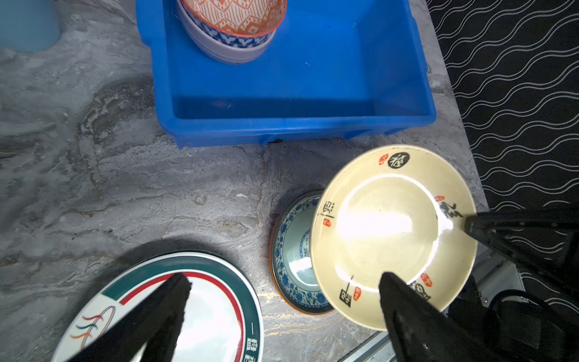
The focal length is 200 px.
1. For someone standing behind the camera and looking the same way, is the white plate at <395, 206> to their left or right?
right
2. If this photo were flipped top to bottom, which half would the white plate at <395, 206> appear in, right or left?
right
